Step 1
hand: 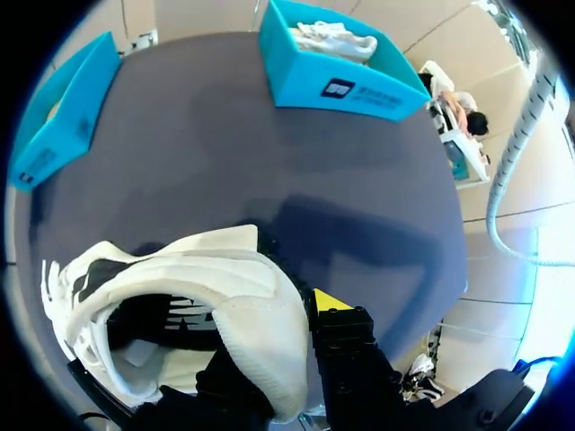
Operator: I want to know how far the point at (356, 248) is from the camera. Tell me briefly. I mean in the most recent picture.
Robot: Estimated at 339 mm.
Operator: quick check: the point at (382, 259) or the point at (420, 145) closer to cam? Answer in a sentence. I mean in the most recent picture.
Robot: The point at (382, 259) is closer to the camera.
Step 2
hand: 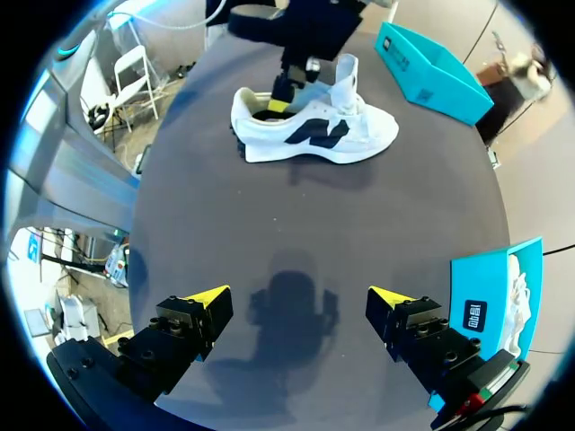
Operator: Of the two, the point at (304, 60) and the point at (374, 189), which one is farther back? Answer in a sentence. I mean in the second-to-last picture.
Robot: The point at (374, 189), it's more distant.
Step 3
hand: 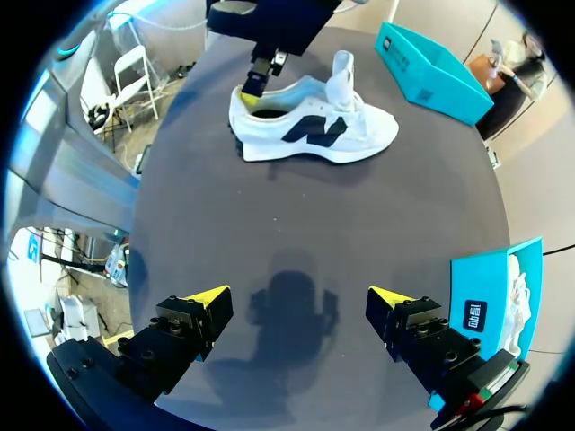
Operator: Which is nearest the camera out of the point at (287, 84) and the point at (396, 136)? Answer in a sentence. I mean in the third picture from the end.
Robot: The point at (287, 84) is nearer the lens.
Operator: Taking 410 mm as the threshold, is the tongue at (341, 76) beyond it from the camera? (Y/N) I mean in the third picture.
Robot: N.
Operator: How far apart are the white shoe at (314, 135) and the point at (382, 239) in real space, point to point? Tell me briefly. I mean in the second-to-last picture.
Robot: 193 mm
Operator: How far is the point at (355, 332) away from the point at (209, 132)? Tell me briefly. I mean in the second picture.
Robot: Approximately 456 mm.
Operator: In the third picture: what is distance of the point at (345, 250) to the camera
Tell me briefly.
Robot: About 280 mm from the camera.
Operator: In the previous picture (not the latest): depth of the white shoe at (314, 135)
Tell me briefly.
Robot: 257 mm or so.
